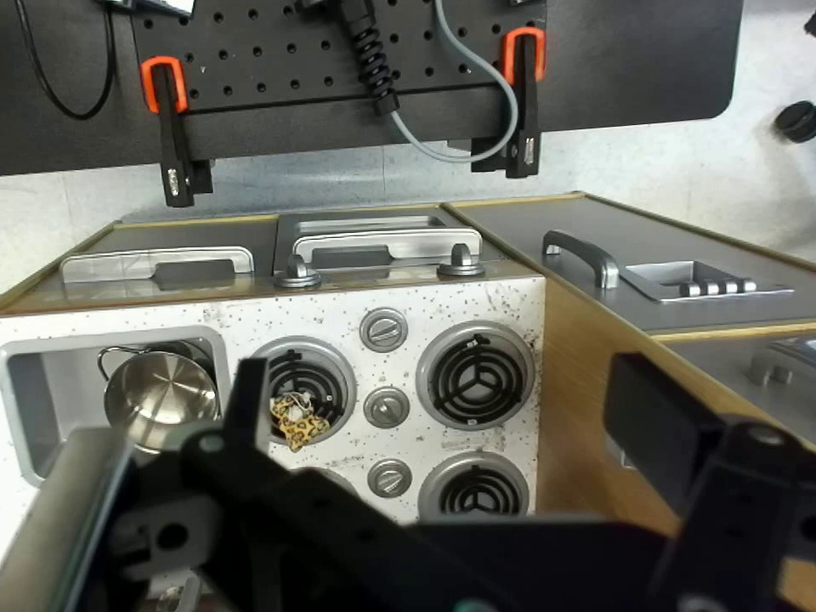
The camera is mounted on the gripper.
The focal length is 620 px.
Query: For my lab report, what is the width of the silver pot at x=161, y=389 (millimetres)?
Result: 128
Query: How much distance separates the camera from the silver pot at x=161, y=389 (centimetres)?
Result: 71.8
